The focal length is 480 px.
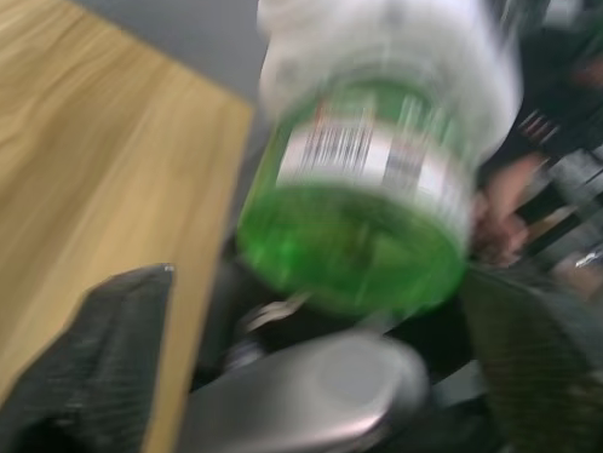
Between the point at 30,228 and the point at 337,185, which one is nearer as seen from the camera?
the point at 337,185

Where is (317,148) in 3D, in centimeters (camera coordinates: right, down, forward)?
(0.3, -1.4, 8.4)

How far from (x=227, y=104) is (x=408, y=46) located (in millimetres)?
485

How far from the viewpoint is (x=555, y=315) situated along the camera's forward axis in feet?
0.24

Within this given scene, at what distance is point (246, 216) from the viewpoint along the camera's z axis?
92 millimetres

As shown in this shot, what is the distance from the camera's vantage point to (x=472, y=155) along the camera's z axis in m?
0.10

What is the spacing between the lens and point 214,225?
1.339 feet

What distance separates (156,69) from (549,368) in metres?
0.52

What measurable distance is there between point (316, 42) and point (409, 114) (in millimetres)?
26

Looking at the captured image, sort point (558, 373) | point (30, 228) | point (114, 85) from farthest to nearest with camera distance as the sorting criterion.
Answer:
1. point (114, 85)
2. point (30, 228)
3. point (558, 373)

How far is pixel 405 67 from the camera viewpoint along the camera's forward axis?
93mm

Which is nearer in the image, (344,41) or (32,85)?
(344,41)

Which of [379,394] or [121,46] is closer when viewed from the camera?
[379,394]

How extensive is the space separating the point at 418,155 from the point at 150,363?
5.8 cm

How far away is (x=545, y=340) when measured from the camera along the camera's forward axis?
72 mm

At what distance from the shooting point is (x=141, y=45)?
1.742 feet

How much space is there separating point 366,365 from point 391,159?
1.053 feet

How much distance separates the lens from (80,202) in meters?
0.34

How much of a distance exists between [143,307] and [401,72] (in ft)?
0.21

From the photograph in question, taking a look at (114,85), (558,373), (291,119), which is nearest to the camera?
(558,373)

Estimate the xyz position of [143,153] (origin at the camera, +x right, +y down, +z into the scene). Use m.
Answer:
(-0.139, -0.064, 0.412)

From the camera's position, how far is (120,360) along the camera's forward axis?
6.5cm

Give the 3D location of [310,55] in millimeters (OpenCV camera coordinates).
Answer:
(2, -35, 98)
